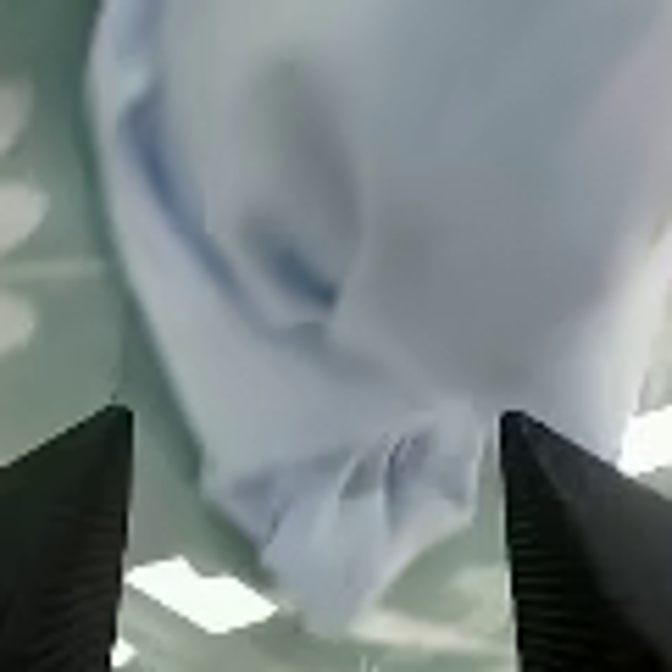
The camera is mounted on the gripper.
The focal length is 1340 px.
How far is the surface at (269,113) from me, looking through this camera? Use centimetres.
Answer: As far as I can tell, the surface at (269,113) is 28.2 cm from the camera.
Which one is farther, camera-wise: the surface at (241,397) or the surface at (91,36)?
Answer: Of the surface at (241,397) and the surface at (91,36), the camera is farther from the surface at (241,397).
Estimate the distance between the camera and the surface at (258,502). Use centimetres.
Answer: The distance from the camera to the surface at (258,502) comes out to 30.9 cm.
Determine whether the surface at (236,2) is positioned at a distance of less than 50 cm from the camera.
Answer: Yes
Length of the straight line joining the surface at (91,36) and the surface at (241,397)? Use centimetres.
Answer: Between the surface at (91,36) and the surface at (241,397), the distance is 9.0 cm.
From where this photo was taken, how far away is the surface at (258,174)? Use centimetres.
Answer: The distance between the lens and the surface at (258,174) is 28.5 cm.
